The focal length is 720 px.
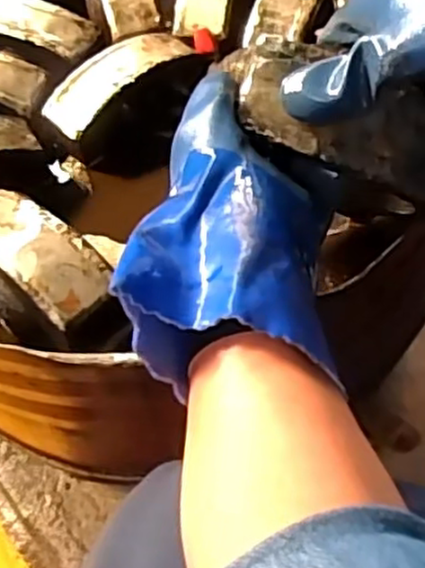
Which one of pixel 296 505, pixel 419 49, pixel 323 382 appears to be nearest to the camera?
pixel 296 505

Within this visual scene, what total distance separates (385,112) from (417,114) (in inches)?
0.81

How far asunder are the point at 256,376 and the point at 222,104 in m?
0.166

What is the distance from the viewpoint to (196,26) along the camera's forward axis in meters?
0.697

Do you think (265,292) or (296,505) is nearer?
(296,505)

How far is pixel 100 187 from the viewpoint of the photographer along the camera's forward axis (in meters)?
0.654

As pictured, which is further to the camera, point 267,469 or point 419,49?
point 419,49

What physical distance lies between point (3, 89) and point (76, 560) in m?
0.493

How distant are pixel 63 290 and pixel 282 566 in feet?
1.086

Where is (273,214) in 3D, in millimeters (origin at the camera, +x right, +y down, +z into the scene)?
(29, -34, 342)

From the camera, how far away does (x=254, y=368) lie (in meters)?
0.295

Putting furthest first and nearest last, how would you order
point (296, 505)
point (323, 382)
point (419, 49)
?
1. point (419, 49)
2. point (323, 382)
3. point (296, 505)

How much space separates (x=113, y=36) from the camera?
723 millimetres

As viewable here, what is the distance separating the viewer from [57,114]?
661 millimetres

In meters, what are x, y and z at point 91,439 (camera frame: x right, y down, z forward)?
(-0.097, 0.122, 0.589)

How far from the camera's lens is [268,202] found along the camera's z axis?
34.6 cm

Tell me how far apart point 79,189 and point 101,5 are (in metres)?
0.236

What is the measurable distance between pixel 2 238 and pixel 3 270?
29mm

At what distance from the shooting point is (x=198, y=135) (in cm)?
37.9

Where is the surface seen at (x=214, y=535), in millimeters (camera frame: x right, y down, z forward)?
(1, 83, 252)

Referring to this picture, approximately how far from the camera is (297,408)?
28.4 cm

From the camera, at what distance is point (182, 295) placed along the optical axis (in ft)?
1.021
